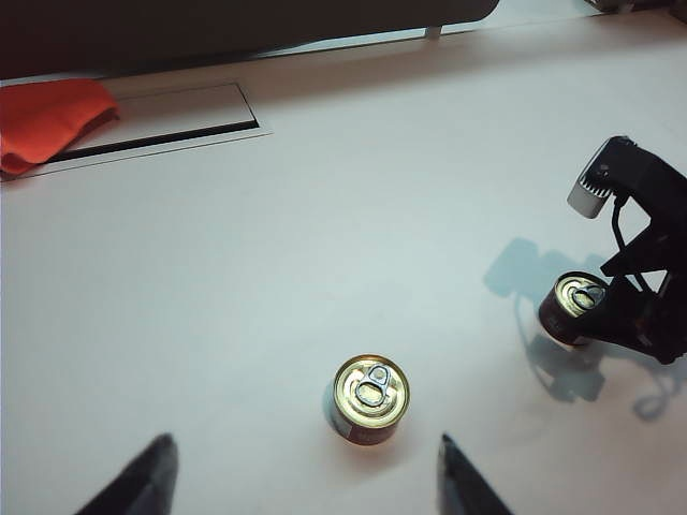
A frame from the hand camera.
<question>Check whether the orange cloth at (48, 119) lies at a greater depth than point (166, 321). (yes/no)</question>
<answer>Yes.</answer>
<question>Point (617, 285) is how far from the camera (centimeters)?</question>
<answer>38.4</answer>
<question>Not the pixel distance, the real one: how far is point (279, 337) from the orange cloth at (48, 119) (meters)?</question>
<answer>0.362</answer>
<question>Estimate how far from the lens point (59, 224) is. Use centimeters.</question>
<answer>46.2</answer>
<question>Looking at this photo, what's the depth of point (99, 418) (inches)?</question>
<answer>13.9</answer>
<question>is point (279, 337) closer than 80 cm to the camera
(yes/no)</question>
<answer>Yes.</answer>
